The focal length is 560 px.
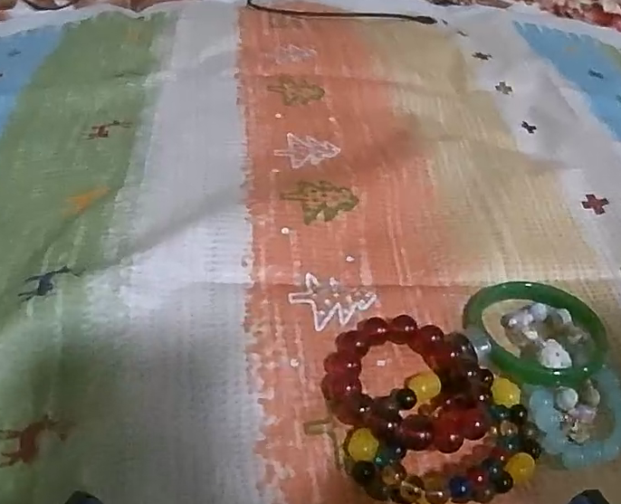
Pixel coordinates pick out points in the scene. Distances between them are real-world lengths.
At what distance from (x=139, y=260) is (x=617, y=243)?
0.943ft

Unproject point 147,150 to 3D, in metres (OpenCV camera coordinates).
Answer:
(-0.107, -0.069, 0.355)

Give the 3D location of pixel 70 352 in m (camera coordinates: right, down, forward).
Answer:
(-0.112, 0.043, 0.237)

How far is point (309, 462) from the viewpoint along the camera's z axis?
0.211m

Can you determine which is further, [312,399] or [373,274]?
[373,274]

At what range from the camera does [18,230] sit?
0.297 meters

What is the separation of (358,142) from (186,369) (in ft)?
0.682

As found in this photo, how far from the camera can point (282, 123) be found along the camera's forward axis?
38.6 cm

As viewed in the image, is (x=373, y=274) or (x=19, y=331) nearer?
(x=19, y=331)

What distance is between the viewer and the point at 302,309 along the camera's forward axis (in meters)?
0.267

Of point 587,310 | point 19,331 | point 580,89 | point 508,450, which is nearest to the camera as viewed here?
point 508,450

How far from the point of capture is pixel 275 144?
0.367 meters

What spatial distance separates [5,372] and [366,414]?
0.166 metres

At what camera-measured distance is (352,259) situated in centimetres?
29.5

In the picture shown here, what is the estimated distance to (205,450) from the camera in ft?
0.692

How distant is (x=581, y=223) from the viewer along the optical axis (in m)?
0.333

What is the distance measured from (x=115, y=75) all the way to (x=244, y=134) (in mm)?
150

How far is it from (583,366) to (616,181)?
19.1 cm

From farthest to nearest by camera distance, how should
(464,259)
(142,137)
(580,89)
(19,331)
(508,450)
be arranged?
(580,89), (142,137), (464,259), (19,331), (508,450)

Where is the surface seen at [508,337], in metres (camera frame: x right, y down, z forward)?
(0.099, 0.041, 0.264)

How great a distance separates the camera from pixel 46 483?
192 mm

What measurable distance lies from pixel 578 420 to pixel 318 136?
9.72 inches

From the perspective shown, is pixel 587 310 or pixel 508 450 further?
pixel 587 310
